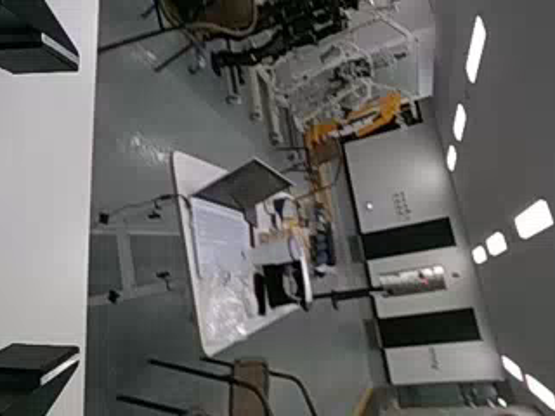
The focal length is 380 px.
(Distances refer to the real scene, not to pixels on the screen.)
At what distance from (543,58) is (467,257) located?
21.622 ft

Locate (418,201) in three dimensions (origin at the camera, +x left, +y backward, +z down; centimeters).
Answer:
(-355.1, -964.3, -15.5)

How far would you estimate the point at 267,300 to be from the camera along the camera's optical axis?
1474 mm

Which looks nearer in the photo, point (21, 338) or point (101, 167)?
point (21, 338)

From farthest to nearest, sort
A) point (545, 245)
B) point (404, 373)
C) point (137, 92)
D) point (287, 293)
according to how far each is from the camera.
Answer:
point (404, 373), point (545, 245), point (137, 92), point (287, 293)

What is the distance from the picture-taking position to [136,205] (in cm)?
201.2

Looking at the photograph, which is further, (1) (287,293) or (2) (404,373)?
(2) (404,373)

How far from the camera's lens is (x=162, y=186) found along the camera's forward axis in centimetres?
230.1

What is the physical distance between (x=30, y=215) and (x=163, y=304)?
1.691m

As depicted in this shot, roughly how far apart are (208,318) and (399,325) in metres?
9.282

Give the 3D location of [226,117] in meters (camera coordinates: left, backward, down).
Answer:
(0.470, -3.422, -0.833)

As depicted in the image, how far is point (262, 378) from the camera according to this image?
1900 millimetres

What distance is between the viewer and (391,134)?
33.266 ft

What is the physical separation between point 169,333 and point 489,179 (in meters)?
5.765

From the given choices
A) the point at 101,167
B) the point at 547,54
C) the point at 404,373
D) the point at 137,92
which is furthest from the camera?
the point at 404,373

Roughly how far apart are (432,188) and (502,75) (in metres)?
5.328

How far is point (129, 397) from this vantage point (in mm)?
1629

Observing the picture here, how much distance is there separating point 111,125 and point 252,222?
1.048m

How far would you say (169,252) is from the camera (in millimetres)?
2171

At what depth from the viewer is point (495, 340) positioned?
8.606 metres

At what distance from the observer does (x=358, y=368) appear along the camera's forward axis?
6613 millimetres

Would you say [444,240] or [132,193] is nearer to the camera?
[132,193]

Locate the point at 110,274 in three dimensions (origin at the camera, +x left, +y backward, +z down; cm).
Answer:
(79.3, -174.6, 31.7)
